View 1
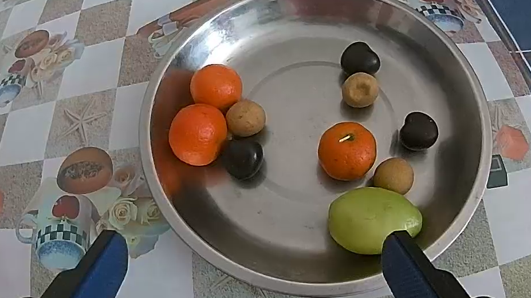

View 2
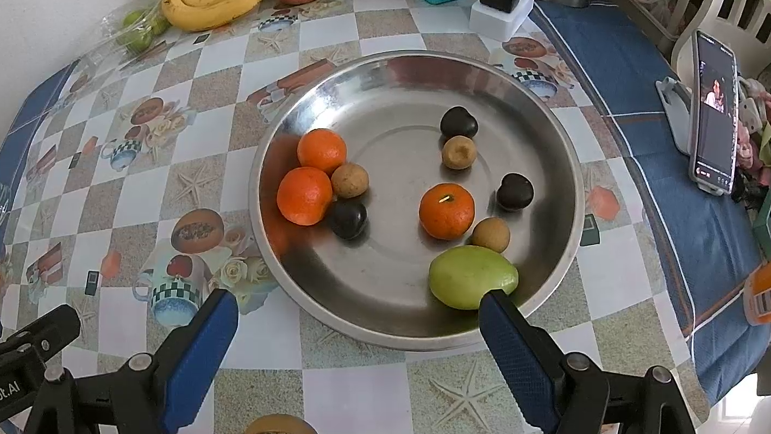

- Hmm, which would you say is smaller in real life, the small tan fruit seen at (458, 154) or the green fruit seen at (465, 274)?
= small tan fruit
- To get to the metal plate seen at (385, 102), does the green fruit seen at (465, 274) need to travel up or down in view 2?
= up
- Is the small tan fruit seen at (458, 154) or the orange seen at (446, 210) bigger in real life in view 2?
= orange
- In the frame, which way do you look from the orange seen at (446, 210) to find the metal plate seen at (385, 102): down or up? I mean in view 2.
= up
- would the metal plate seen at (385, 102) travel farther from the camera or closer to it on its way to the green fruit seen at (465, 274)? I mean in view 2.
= closer
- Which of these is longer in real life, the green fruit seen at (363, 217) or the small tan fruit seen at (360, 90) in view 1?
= green fruit
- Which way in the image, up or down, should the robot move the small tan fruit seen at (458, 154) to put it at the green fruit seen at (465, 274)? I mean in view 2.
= down
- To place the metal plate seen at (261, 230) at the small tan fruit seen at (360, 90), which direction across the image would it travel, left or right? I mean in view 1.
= right
